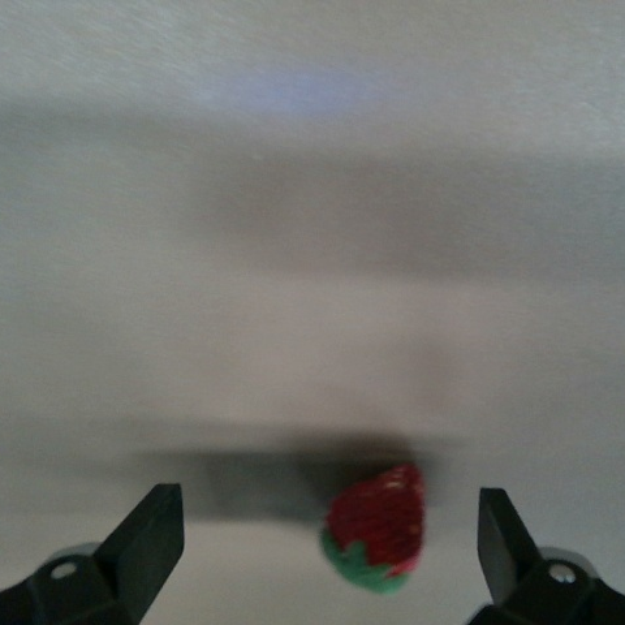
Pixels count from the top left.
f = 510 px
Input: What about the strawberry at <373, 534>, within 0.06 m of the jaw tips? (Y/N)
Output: Y
